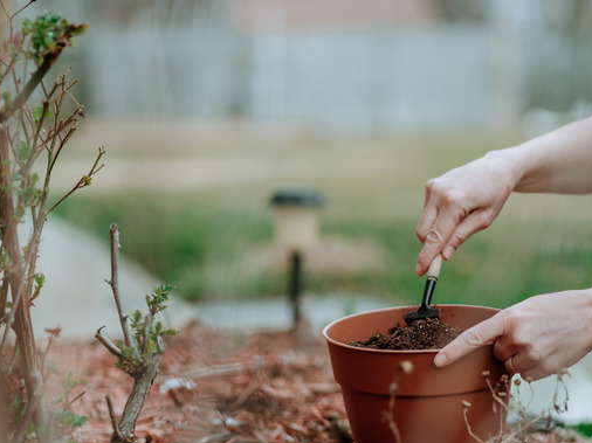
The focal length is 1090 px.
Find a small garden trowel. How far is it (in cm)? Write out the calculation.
Pixel: (427, 295)
Edge pixels: (410, 324), (440, 255)
Apparent span = sqrt((440 - 410)^2 + (324 - 255)^2) = 75 px
Real span: about 9.2 cm
Distance from the camera = focal length * real span / apparent span = 1090 * 9.2 / 75 = 133.7 cm
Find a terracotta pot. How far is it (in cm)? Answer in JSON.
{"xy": [414, 396], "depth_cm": 122.8}
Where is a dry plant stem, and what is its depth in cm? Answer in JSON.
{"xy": [136, 373], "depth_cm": 119.3}
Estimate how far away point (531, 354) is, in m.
1.201
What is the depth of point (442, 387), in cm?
122.4
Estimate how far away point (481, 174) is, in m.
1.345
